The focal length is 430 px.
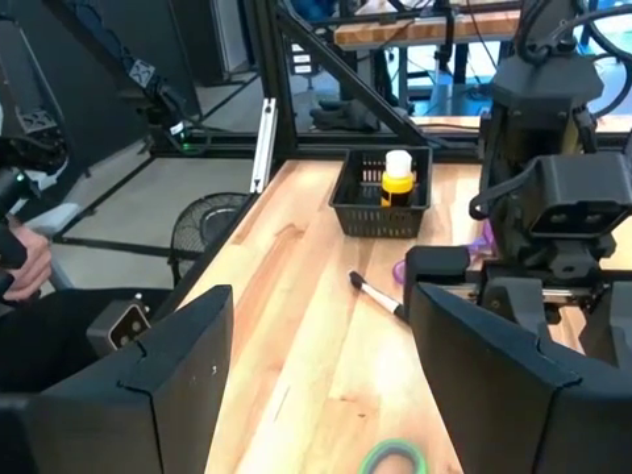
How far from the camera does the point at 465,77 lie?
265.8 cm

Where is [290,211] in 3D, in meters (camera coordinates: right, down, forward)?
(-0.036, -0.035, 0.587)

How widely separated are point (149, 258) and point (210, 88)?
2215 mm

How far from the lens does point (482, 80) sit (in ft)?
8.648

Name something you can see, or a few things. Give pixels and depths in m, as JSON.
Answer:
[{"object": "yellow bottle", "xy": [398, 178], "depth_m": 0.468}]

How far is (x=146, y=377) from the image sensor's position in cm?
6.1

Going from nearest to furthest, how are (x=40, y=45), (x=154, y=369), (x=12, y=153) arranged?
1. (x=154, y=369)
2. (x=12, y=153)
3. (x=40, y=45)

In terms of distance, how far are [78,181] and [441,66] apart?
242.7cm

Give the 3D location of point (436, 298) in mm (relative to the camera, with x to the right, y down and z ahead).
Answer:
(28, 15, 104)

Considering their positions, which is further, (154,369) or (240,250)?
(240,250)

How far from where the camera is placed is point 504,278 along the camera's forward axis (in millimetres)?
258

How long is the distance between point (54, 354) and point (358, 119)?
1.984ft

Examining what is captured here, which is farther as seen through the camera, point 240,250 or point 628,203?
point 240,250

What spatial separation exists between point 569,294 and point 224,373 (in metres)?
0.247

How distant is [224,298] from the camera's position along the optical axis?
9.6 cm

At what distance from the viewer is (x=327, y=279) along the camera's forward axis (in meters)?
0.467

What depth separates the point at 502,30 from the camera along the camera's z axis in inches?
54.22

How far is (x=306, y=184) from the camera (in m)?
0.641
